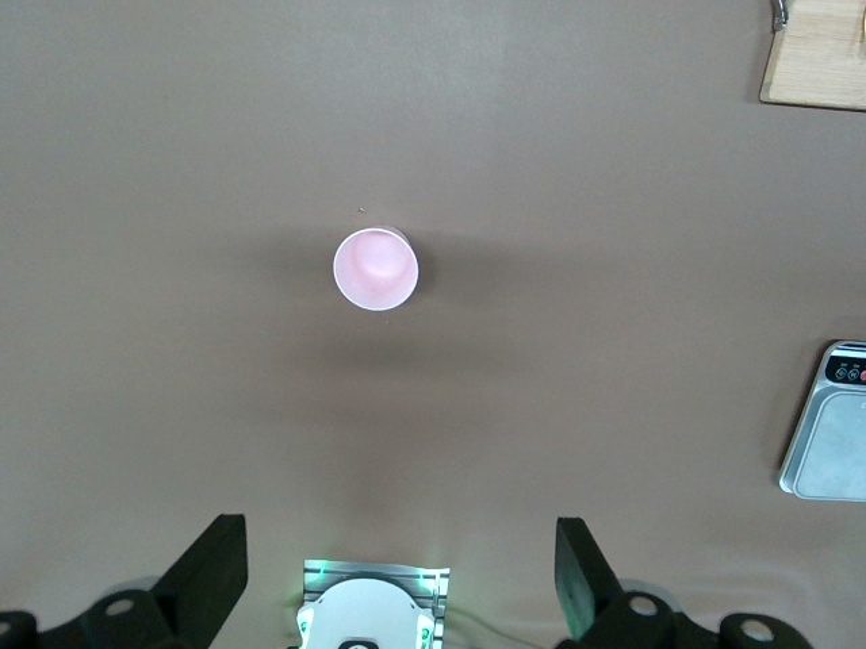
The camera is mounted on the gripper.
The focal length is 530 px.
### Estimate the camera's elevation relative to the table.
54.6 centimetres

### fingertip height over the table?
41.4 centimetres

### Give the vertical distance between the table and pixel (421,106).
0.0 centimetres

